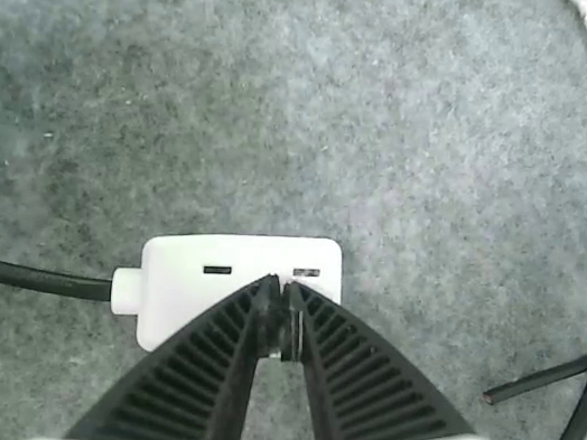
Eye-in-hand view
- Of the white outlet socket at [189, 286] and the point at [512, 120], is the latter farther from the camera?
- yes
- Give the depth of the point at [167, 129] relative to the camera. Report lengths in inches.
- 5.7 in
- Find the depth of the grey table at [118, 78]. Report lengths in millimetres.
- 144 mm
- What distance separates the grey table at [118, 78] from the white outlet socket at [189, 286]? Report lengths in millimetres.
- 63 mm
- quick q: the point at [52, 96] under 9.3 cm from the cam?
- no
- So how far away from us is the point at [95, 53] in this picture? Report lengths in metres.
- 0.143 m
